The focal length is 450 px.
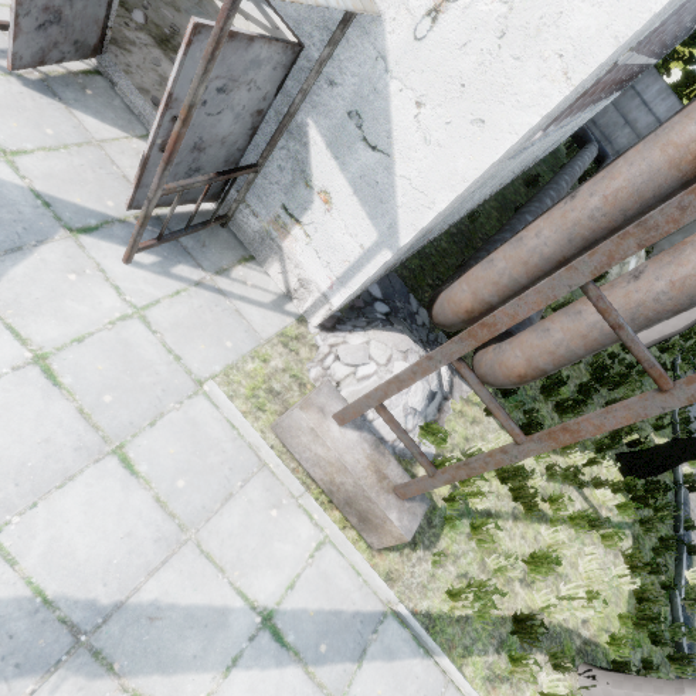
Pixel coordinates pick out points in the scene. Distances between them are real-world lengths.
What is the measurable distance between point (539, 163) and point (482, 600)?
15.4 meters

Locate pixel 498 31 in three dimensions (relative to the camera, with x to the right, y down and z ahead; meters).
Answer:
(1.14, -2.40, 3.50)

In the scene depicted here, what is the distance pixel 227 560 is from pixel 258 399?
164cm

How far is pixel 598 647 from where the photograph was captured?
6.33 meters

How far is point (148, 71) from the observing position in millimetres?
6194

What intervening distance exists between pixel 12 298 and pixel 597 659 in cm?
826

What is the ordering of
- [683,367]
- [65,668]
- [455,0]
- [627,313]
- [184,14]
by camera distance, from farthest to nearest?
[683,367], [184,14], [627,313], [455,0], [65,668]

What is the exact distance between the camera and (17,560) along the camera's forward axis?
3179 millimetres

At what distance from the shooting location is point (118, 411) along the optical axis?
404 cm

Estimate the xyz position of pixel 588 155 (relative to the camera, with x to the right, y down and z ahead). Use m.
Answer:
(8.03, -6.41, 15.26)

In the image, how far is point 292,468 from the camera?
15.7 feet

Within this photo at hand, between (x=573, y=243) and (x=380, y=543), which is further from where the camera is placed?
(x=380, y=543)

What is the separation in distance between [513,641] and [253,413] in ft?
13.9

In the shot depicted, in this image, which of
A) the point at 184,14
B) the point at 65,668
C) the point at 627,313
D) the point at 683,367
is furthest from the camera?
the point at 683,367

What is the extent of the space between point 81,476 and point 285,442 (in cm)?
190

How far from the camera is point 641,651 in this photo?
6.85 m

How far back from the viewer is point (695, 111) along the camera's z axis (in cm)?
352

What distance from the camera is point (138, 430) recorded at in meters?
4.06

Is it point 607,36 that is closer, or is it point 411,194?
point 607,36

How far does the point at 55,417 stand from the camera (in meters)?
3.73

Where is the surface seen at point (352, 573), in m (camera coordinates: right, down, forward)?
(0.04, 2.33, 4.64)

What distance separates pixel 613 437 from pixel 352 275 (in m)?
7.11

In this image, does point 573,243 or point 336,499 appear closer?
point 573,243
